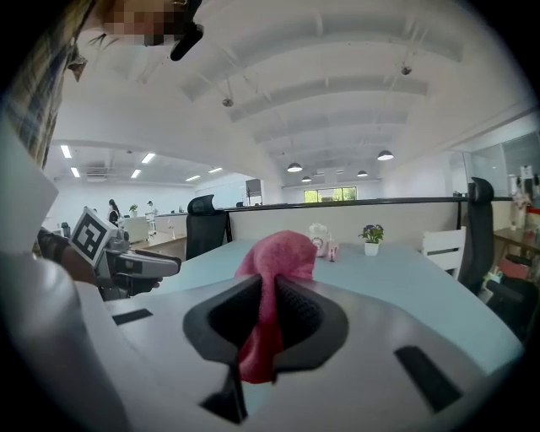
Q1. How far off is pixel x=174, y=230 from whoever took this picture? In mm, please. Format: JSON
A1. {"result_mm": 1300}

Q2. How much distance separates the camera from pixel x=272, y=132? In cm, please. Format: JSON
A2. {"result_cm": 405.7}

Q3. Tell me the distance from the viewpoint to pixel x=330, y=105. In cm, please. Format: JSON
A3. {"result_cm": 265.5}

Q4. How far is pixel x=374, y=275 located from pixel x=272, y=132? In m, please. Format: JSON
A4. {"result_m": 4.806}

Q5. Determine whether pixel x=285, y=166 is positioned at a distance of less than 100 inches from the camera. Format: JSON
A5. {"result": false}

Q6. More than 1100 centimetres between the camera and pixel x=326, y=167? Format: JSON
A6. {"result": false}

